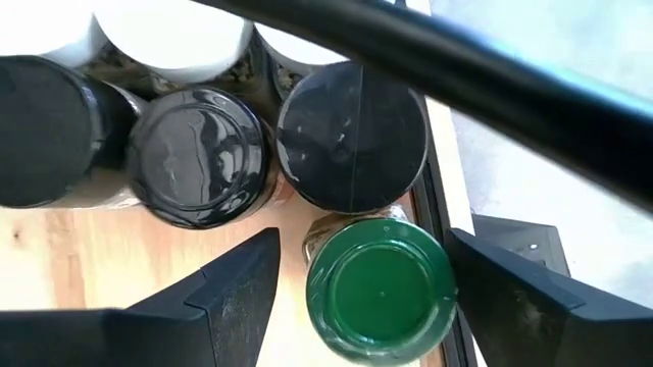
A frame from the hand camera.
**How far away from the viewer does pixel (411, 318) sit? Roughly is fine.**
0.09 m.

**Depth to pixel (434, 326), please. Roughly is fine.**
0.09 m.

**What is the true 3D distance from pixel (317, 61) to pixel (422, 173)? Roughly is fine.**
0.15 m.

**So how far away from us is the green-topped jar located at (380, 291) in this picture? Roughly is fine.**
0.09 m.

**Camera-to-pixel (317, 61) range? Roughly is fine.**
0.10 m.

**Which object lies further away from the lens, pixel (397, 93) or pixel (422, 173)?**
Pixel (422, 173).

